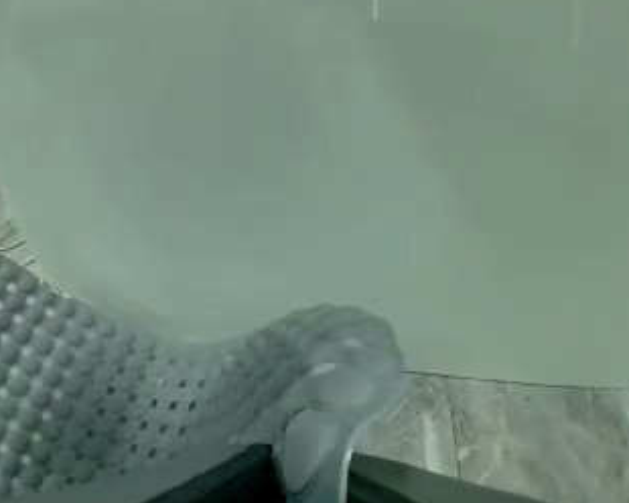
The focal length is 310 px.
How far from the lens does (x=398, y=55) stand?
0.21m

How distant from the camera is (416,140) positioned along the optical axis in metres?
0.24

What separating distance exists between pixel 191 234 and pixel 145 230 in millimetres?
63

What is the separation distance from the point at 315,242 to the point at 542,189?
0.731 ft

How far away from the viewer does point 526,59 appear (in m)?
0.19

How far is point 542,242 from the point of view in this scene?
0.880 ft

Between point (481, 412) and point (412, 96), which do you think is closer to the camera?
point (412, 96)

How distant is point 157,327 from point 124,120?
29.6 centimetres

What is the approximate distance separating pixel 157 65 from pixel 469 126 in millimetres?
272

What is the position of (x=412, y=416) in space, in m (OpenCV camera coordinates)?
(0.132, 0.212, 0.355)

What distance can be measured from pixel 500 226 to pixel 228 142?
0.26 metres

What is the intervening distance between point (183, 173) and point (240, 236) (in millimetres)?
87

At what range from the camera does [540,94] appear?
0.21 m

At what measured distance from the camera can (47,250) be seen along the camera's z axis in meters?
0.37

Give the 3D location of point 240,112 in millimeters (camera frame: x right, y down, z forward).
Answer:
(-62, -122, 250)

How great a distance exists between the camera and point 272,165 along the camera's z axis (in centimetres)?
27.2

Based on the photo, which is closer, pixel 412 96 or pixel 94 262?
pixel 412 96

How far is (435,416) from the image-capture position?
35.6cm

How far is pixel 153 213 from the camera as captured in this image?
31.3 cm

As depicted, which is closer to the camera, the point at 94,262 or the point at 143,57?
the point at 143,57

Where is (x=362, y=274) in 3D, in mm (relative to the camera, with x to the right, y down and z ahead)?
(53, 25, 333)
